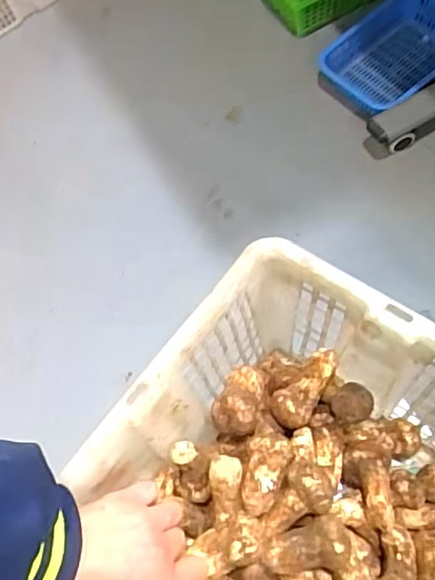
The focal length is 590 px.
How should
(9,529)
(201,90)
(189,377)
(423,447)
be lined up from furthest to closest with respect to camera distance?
(201,90) → (423,447) → (189,377) → (9,529)

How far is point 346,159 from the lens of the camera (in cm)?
118.4

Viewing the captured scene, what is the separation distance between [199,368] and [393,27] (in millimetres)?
1052

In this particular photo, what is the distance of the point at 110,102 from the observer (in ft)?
4.601

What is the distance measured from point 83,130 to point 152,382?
43.95 inches

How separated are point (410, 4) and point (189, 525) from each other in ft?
3.763

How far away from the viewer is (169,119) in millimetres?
1371

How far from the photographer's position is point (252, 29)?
1.309 m

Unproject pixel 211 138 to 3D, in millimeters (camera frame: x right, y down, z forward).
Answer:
(-16, -330, 1295)

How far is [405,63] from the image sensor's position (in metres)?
1.214

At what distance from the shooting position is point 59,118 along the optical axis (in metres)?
1.418

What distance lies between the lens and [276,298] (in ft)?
1.622

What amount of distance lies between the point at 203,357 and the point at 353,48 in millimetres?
1001

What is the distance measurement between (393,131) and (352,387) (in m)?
0.767

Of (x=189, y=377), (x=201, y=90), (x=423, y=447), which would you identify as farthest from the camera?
(x=201, y=90)

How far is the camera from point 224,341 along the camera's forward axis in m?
0.461

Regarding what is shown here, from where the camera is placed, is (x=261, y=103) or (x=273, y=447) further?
(x=261, y=103)

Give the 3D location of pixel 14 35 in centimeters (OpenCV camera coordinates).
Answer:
(-51.3, -64.1, 147.2)

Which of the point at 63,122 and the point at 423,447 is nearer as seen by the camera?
the point at 423,447

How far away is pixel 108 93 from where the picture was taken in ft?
4.630

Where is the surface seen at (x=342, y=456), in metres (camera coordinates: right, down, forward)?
(0.102, 0.136, 0.484)

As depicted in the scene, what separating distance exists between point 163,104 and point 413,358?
1111mm
